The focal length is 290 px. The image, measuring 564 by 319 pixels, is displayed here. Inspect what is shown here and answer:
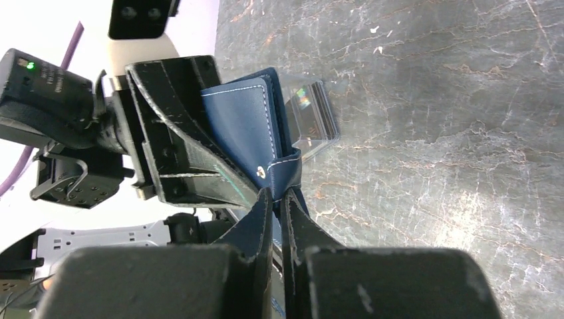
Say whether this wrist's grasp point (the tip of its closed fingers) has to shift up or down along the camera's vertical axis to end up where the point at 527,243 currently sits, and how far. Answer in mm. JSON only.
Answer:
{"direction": "down", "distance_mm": 43}

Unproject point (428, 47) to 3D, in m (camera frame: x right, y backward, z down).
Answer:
(0.137, -0.264, -0.105)

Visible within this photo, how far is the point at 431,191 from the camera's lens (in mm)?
265

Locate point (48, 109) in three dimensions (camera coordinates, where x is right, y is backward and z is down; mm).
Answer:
(-173, -212, -38)

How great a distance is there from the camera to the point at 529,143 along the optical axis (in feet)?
0.672

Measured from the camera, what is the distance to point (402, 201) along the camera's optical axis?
291 mm

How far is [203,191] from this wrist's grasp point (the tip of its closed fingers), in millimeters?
75

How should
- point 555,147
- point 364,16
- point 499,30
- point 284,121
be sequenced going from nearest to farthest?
point 284,121
point 555,147
point 499,30
point 364,16

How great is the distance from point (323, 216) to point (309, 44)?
0.797 ft

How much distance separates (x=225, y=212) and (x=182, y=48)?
0.430 metres

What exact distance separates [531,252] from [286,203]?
0.672 ft

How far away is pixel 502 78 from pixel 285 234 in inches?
9.01

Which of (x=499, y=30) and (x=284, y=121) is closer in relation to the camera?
(x=284, y=121)

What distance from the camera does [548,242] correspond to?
0.198 m

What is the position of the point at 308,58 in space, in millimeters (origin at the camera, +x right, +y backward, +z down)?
(40, -410, -147)

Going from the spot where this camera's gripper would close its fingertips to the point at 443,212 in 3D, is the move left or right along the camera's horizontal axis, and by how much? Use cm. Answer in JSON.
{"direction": "right", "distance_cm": 14.8}

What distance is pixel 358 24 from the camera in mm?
333

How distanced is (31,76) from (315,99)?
0.952ft

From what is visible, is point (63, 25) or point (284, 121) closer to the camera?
point (284, 121)

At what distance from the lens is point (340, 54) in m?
0.359

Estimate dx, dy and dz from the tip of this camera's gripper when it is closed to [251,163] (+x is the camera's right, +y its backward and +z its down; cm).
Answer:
(-1.4, -0.4, -1.5)

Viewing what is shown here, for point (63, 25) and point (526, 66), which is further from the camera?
point (63, 25)

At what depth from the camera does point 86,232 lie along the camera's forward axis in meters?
0.471

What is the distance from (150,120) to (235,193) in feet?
0.258

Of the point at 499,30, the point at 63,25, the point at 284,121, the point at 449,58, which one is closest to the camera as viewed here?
the point at 284,121

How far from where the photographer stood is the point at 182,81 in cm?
19.6

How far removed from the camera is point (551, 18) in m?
0.194
